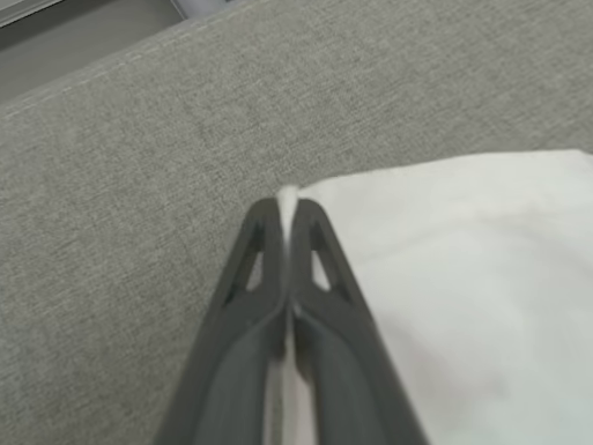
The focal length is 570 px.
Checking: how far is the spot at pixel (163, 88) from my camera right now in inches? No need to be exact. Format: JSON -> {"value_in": 7}
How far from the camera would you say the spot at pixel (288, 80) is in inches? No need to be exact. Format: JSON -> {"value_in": 7}
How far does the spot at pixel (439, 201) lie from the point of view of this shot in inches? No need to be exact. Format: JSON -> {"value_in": 6}
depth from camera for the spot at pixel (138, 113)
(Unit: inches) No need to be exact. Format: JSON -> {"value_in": 7}
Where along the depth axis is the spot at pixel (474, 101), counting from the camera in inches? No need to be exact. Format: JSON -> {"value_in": 7}
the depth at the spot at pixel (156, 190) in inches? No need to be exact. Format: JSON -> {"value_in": 7}
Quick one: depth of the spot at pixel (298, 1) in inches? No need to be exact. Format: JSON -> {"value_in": 8}
